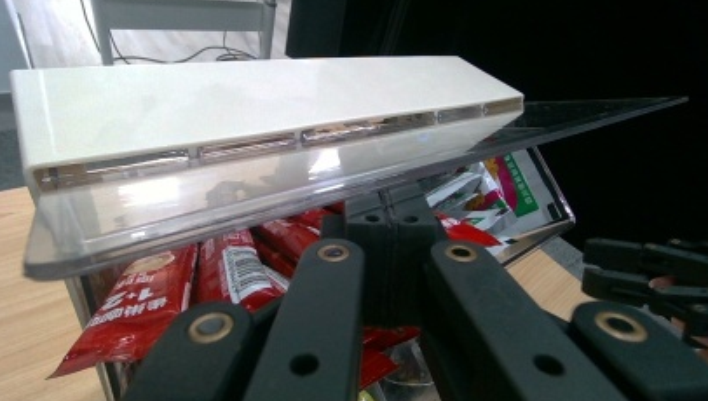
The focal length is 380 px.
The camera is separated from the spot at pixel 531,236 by 9.2 inches.
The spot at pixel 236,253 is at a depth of 5.0 inches.
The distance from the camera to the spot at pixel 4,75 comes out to 53.7 inches.
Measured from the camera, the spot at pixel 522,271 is 20.0 inches away.
